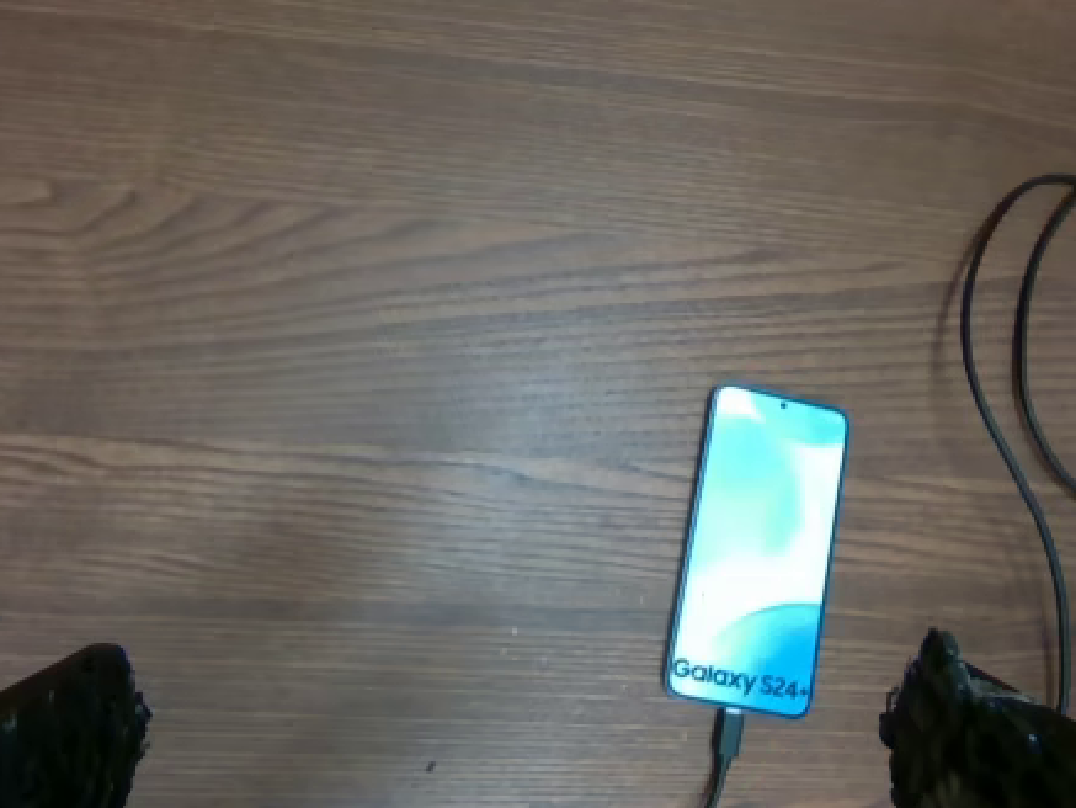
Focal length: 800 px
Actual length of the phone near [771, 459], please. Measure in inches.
6.1 inches.

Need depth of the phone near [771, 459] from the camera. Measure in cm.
40.9 centimetres.

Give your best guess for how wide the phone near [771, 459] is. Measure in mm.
75 millimetres.

